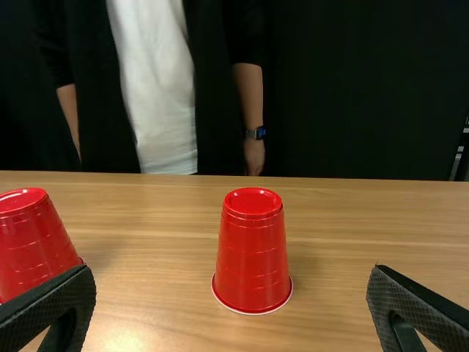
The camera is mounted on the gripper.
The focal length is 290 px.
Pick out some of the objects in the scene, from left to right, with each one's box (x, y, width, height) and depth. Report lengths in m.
1. red plastic cup: [0, 188, 84, 116]; 0.313 m
2. red plastic cup: [212, 188, 80, 127]; 0.296 m
3. wristwatch: [245, 125, 22, 15]; 0.709 m

